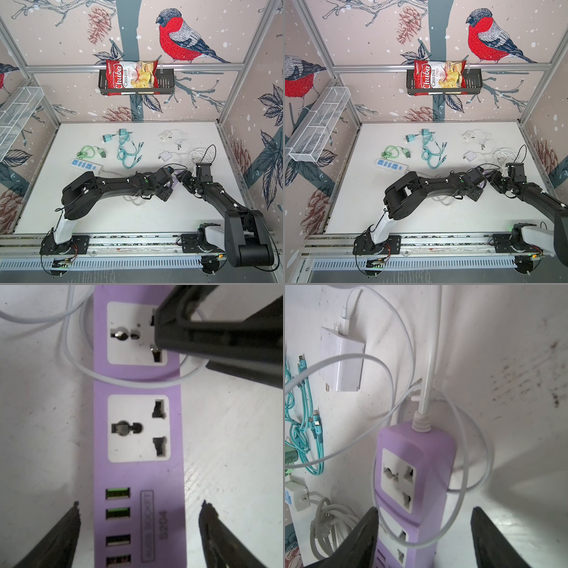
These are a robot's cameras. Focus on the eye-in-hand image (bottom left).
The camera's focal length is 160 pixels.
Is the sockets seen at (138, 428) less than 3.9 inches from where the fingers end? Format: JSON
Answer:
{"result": true}
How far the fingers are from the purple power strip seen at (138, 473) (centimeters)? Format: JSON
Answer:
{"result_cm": 2.7}
